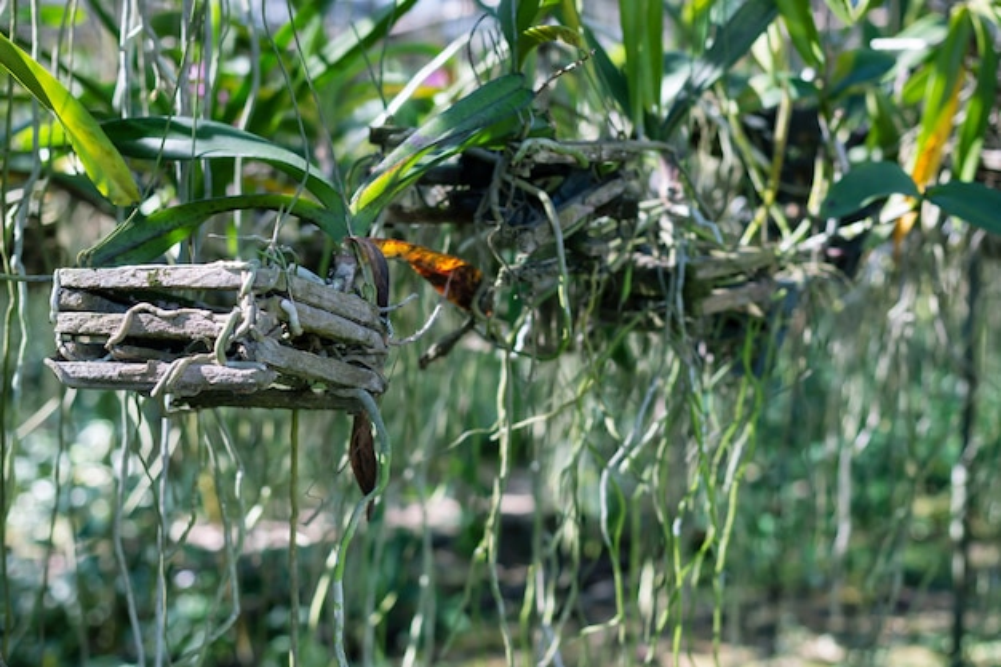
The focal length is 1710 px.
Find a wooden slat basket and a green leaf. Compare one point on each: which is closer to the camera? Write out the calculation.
Wooden slat basket: at (216, 336), depth ≈ 102.0 cm
Green leaf: at (187, 221), depth ≈ 117.0 cm
Depths: 102.0 < 117.0
Closer: wooden slat basket
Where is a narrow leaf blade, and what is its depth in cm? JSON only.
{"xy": [867, 187], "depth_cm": 156.0}
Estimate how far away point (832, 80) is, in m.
1.754
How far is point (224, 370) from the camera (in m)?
1.004
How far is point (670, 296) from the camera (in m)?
1.462
